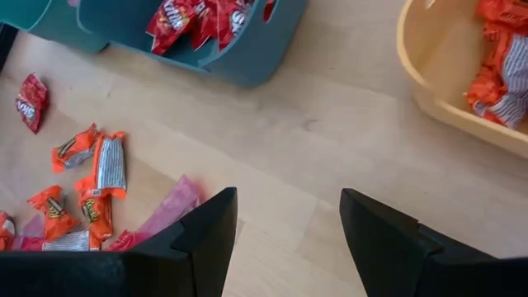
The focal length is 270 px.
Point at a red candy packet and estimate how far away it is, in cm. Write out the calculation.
Pixel: (31, 98)
Edges: (17, 97), (46, 108)
Size in pixels = sqrt((46 - 17)^2 + (108 - 97)^2) = 31 px
Physical size: about 4.7 cm
Distance from the camera = focal length * physical size / size in pixels = 270 * 4.7 / 31 = 40.9 cm
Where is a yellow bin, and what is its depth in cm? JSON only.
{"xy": [440, 41], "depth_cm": 18.8}
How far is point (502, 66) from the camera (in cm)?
15.6
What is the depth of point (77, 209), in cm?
32.5
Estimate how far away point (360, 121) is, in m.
0.21
